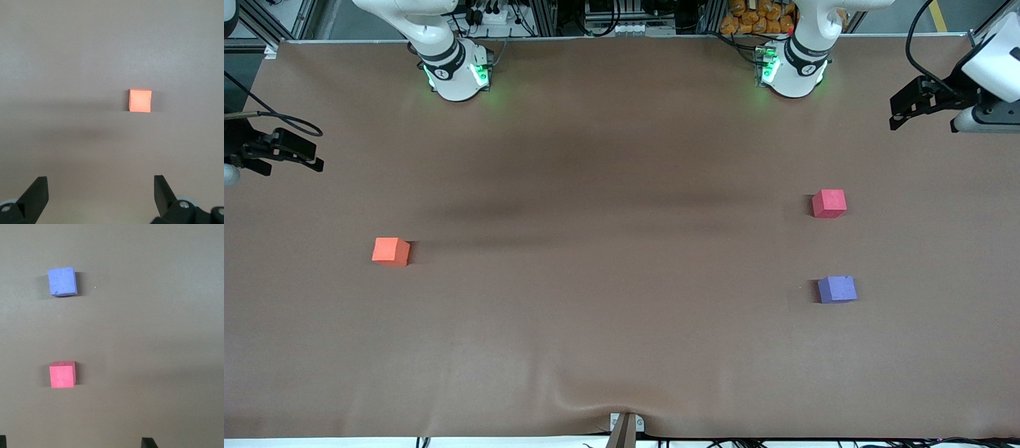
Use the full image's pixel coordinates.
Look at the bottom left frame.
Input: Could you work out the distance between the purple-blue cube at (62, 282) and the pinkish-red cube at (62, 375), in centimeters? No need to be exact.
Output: 23 centimeters.
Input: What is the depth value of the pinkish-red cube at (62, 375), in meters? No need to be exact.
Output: 0.60 meters.
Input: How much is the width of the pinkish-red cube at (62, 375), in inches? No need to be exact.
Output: 3 inches.
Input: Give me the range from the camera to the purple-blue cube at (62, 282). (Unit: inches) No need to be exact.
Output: 22 inches.
